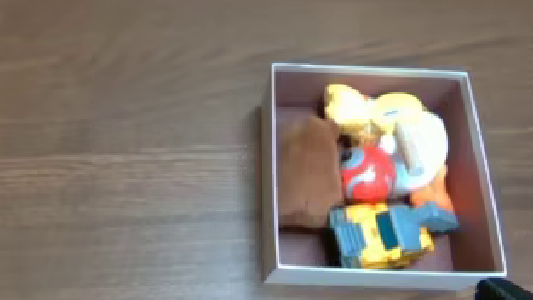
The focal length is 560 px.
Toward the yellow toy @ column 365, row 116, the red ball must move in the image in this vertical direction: up.
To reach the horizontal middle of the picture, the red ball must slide left.
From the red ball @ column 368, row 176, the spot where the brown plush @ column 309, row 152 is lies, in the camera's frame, 0.055m to the left, 0.022m up and 0.005m back.
